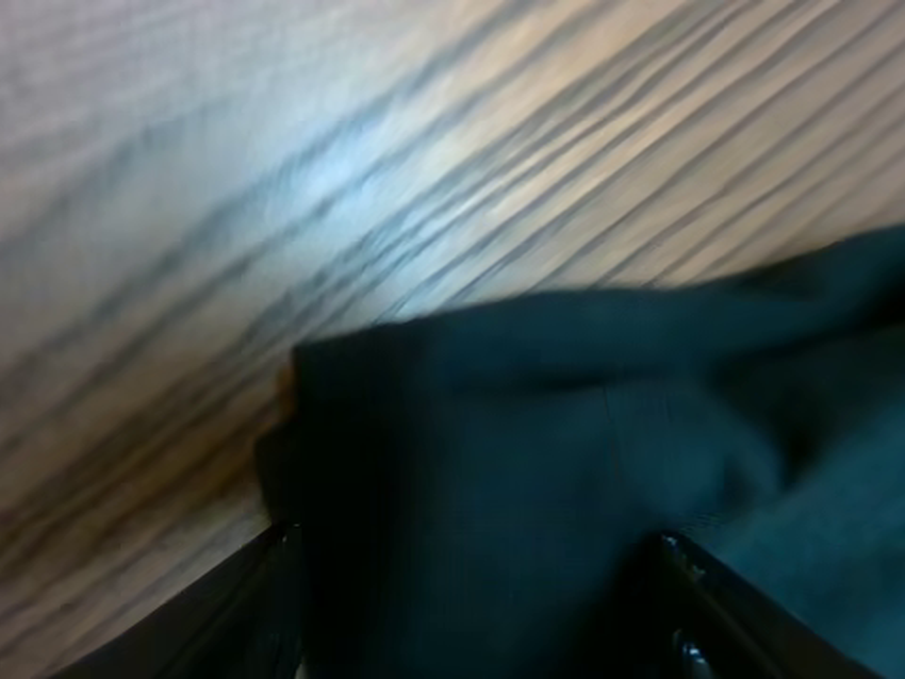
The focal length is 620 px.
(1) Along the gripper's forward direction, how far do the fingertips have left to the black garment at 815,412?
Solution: About 1.8 inches
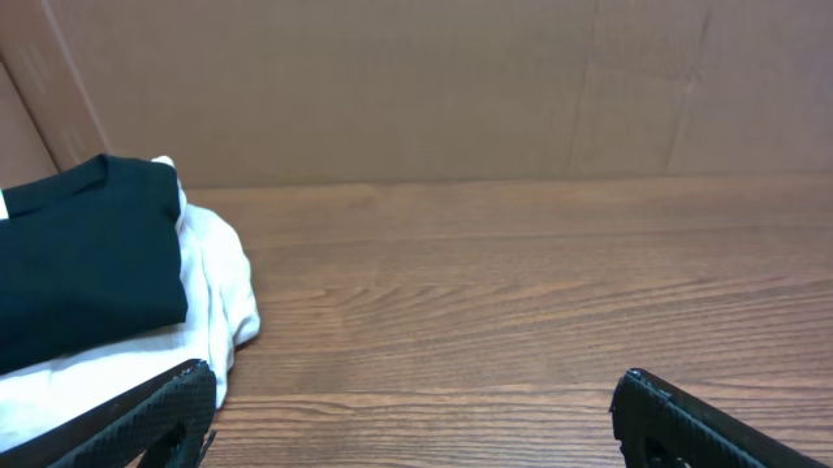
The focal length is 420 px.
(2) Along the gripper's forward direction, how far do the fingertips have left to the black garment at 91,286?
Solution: About 5.4 inches
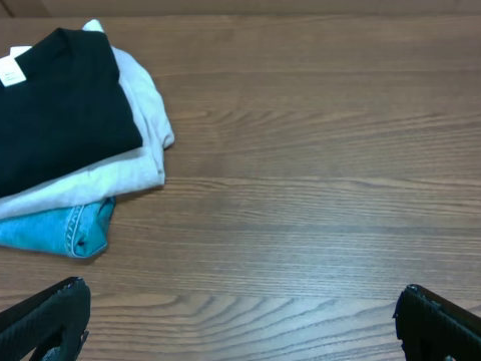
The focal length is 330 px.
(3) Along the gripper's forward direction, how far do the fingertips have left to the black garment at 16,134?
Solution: About 11.1 inches
